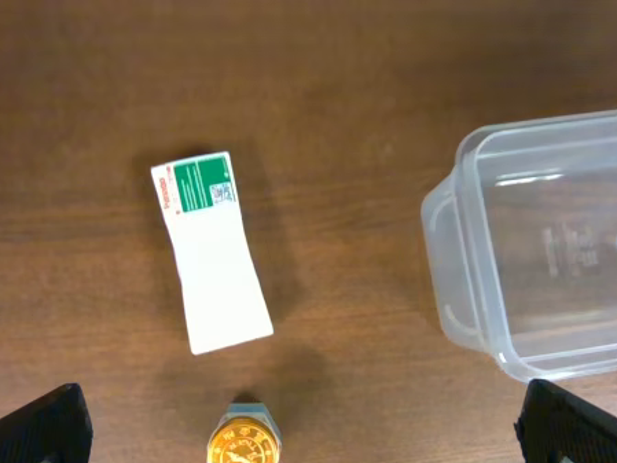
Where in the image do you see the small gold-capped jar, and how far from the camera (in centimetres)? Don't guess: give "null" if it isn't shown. (242, 454), 23.9 centimeters
